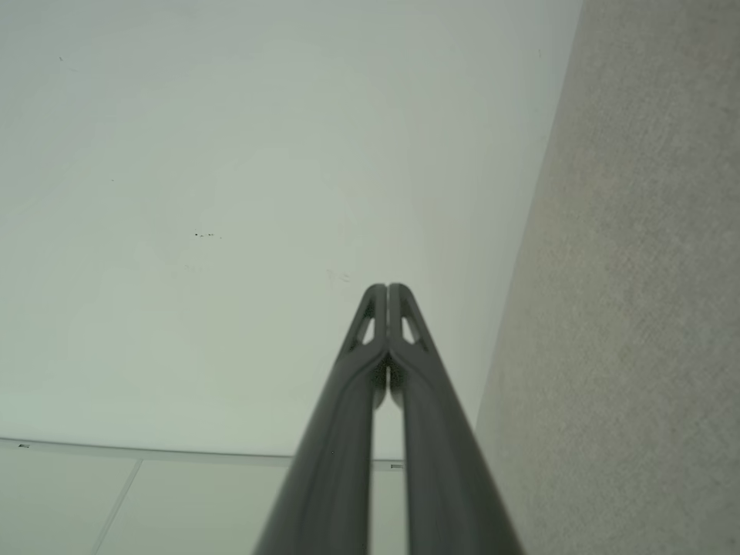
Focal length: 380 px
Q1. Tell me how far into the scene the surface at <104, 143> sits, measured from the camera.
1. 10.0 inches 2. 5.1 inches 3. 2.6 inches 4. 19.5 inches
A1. 4

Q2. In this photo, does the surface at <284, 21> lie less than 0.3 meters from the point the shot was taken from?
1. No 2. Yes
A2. 1

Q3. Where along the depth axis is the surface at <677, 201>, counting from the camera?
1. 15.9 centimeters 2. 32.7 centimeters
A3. 1

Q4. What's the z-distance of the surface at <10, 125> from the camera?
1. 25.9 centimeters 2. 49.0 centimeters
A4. 2

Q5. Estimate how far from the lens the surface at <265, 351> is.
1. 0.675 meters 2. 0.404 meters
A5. 1

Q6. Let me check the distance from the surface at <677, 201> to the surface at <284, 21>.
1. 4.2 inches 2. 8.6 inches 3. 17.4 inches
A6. 3

